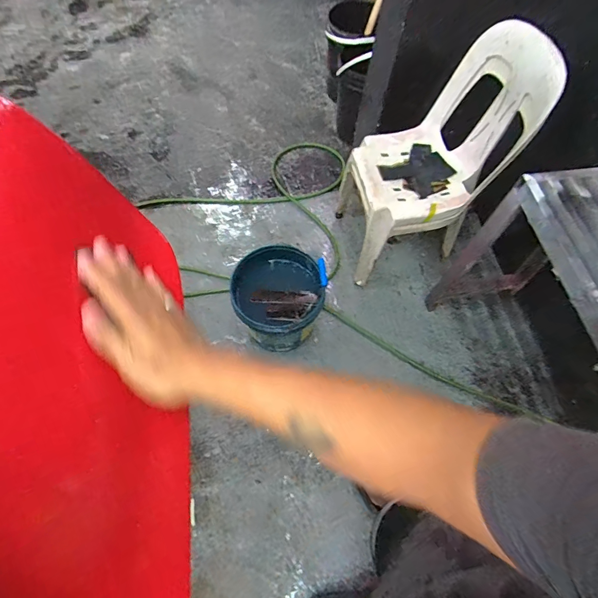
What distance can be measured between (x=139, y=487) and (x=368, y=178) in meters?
1.190

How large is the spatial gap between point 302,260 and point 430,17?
94.9 centimetres

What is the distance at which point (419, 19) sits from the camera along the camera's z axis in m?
1.315

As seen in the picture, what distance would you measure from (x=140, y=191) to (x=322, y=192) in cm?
89.0

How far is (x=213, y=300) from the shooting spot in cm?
151.9

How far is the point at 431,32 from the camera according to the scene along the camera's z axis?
1327 millimetres

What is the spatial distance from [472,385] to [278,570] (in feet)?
2.994

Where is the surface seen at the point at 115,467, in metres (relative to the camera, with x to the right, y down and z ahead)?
(-0.173, 0.159, 0.357)

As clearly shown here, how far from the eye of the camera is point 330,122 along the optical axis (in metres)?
2.185

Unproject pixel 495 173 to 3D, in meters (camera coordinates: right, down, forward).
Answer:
(0.609, -0.388, 1.169)

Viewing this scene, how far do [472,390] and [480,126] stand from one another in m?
0.925

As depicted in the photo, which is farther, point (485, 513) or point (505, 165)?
point (505, 165)

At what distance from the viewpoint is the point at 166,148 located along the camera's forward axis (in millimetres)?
2019

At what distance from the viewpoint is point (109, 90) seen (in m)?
2.257

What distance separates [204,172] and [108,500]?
1831 millimetres

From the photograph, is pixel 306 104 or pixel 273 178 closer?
pixel 273 178

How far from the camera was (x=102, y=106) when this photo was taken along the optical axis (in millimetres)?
2183

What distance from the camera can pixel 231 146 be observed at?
2.040 meters

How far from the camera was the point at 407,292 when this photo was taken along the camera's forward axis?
1.610m

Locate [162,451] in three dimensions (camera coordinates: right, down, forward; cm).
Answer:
(-13.7, 15.3, 37.9)

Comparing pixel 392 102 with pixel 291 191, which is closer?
pixel 392 102

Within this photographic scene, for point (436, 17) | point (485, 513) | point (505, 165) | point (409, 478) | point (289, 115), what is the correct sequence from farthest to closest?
1. point (289, 115)
2. point (436, 17)
3. point (505, 165)
4. point (409, 478)
5. point (485, 513)

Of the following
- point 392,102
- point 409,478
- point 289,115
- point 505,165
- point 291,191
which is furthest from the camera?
point 289,115
